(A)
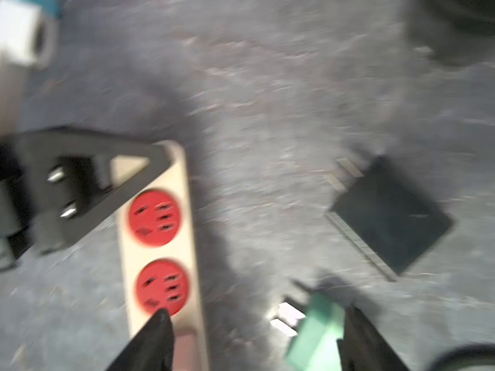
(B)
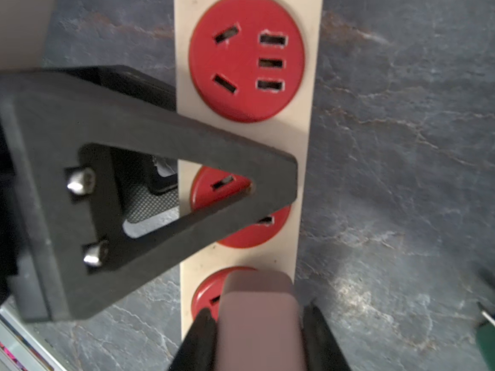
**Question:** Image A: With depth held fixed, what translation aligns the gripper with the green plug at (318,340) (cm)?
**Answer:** right by 3.8, down by 7.7

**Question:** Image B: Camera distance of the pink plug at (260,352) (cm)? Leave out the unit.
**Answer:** 7.2

